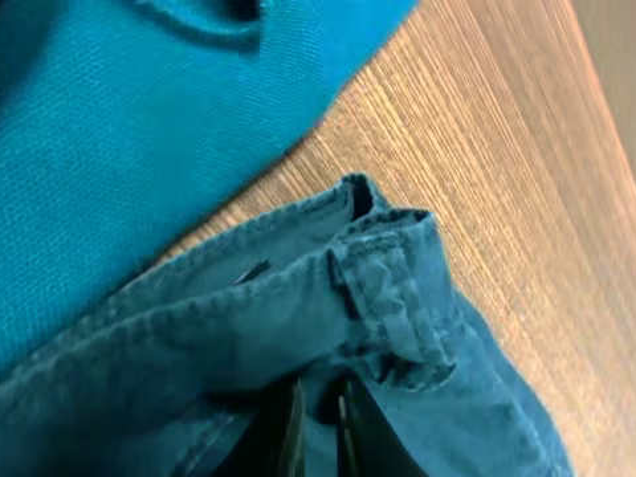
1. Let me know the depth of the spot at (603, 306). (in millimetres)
About 236 millimetres.
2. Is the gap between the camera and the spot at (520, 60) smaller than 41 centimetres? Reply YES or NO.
YES
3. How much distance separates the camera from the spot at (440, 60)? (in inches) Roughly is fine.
7 inches, roughly.
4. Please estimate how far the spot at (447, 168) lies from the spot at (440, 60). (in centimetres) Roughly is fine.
My estimate is 4 centimetres.
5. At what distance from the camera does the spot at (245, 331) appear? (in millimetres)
I'd say 99 millimetres.
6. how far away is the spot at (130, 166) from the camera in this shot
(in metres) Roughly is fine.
It's about 0.09 metres away.
